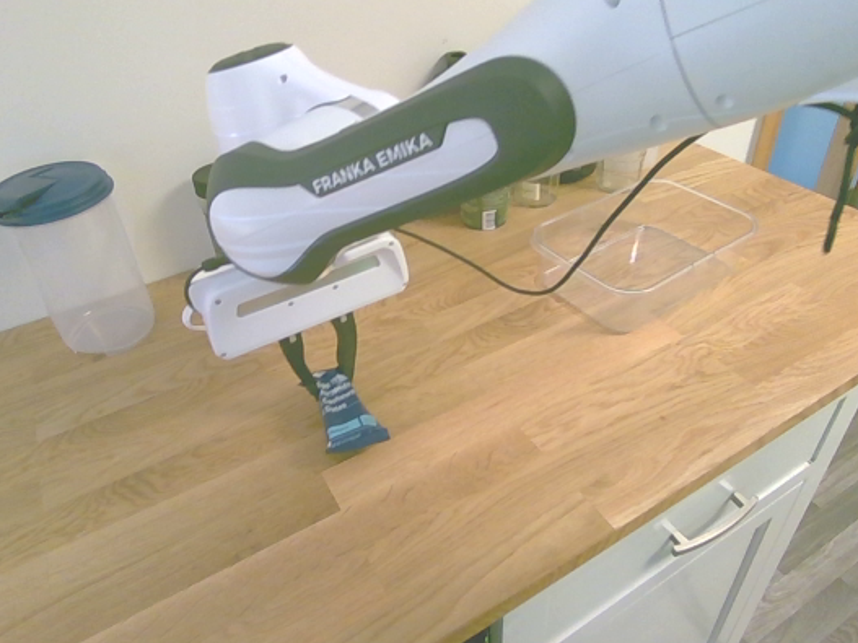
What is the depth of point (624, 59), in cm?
30.2
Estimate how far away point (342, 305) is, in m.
0.618
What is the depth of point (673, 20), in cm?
28.9
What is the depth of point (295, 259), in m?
0.407
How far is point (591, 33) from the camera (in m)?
0.303
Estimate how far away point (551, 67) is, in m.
0.301
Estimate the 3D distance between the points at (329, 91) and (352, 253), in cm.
16.1
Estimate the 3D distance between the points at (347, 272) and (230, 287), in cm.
11.0
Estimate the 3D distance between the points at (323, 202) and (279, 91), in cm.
14.2
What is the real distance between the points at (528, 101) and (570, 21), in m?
0.042
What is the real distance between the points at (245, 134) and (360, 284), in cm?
18.8
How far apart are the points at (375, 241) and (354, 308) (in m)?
0.075
